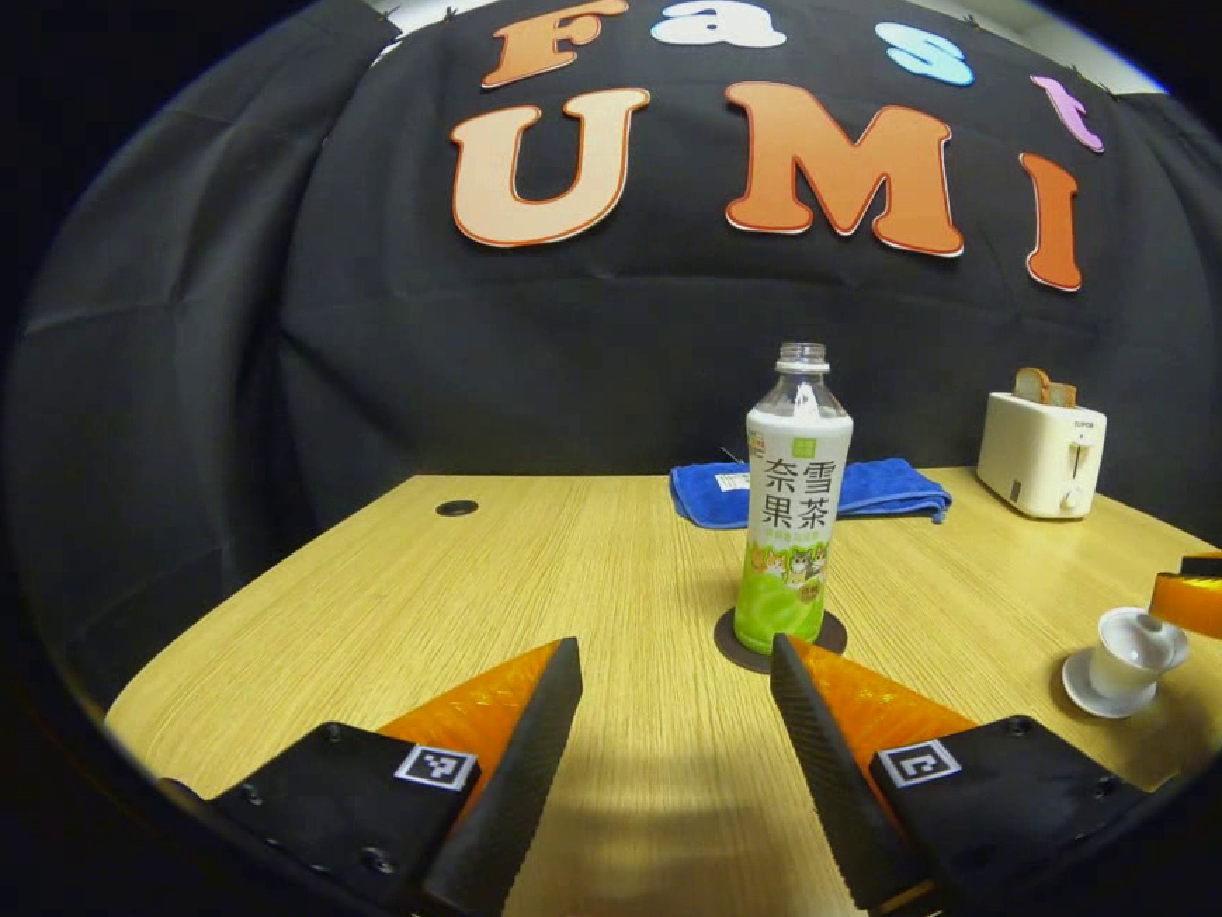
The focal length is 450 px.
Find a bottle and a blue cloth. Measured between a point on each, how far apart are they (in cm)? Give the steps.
Bottle: pixel (798, 424), depth ≈ 24.4 cm
Blue cloth: pixel (885, 487), depth ≈ 55.1 cm
Gap across the image ≈ 22.6 cm
Depth gap = 55.1 - 24.4 = 30.7 cm
Total distance = √(gap across the image² + depth gap²) = √(22.6² + 30.7²) = 38.1 cm
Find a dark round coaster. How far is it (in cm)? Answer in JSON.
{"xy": [742, 656], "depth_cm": 28.4}
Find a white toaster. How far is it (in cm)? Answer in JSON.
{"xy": [1041, 438], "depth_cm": 47.1}
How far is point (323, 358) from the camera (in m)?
0.647
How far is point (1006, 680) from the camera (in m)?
0.214
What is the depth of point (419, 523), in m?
0.494
